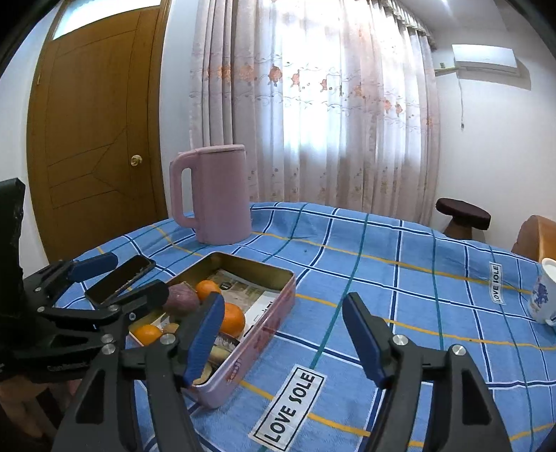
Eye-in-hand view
<question>Depth to the point at 306,271, please.
[1] 79.6 centimetres [2] 17.2 centimetres [3] 36.9 centimetres [4] 8.0 centimetres</question>
<answer>[3]</answer>
<question>camera to the point at 180,121 distance pls
[1] 27.9 centimetres [2] 87.8 centimetres [3] 49.5 centimetres</question>
<answer>[2]</answer>
<question>What depth would a depth sensor at the camera report for the point at 319,221?
[1] 81.0 centimetres [2] 48.4 centimetres</question>
<answer>[2]</answer>
<question>Report the depth value at the point at 457,161.
[1] 373.9 centimetres [2] 172.0 centimetres</question>
<answer>[2]</answer>
<question>What is the depth value of the point at 164,76?
[1] 139.1 centimetres [2] 81.4 centimetres</question>
<answer>[2]</answer>
